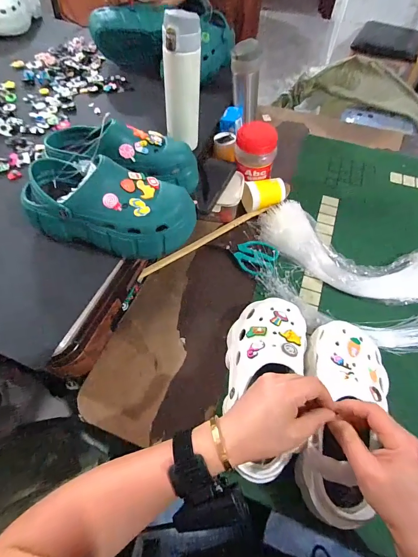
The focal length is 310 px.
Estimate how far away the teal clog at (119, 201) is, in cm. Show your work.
Opposite edges: (26, 183), (194, 229)
Actual size ≈ 26.5 cm
Size in pixels = √((194 - 26)² + (229 - 183)²) = 174 px
Depth = focal length × actual size / size in pixels = 310 × 26.5 / 174 = 47.2 cm
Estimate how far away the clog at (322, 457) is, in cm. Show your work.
Opposite edges: (352, 324), (332, 526)
Actual size ≈ 27.4 cm
Size in pixels = √((352 - 332)² + (526 - 324)²) = 203 px
Depth = focal length × actual size / size in pixels = 310 × 27.4 / 203 = 41.8 cm
